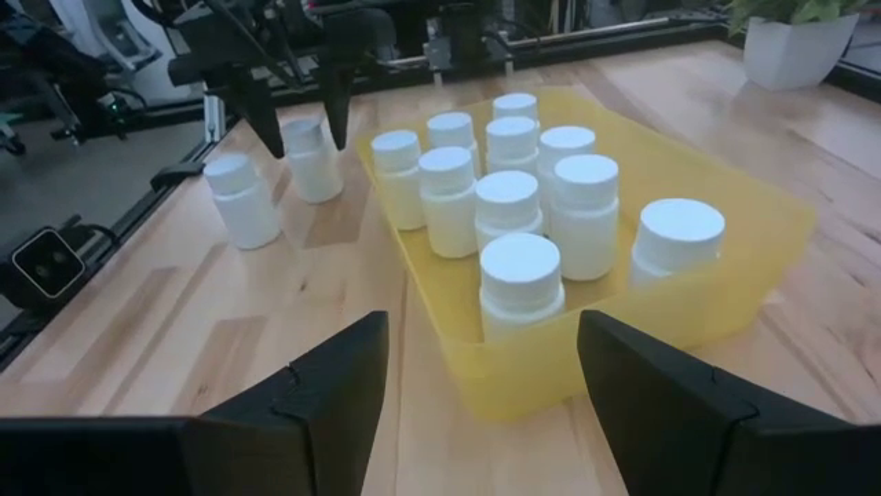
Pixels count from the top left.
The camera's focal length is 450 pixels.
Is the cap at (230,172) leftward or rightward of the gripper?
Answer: left
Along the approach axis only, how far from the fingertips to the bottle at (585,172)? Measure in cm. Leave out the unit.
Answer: 15.5
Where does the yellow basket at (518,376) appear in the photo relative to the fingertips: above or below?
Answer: Below.
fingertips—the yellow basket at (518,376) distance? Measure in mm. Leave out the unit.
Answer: 94
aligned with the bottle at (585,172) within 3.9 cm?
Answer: No.
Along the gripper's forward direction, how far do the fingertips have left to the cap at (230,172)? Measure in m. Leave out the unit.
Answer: 0.241
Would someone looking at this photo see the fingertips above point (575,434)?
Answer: Yes.
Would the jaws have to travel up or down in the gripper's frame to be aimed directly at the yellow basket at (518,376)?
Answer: down
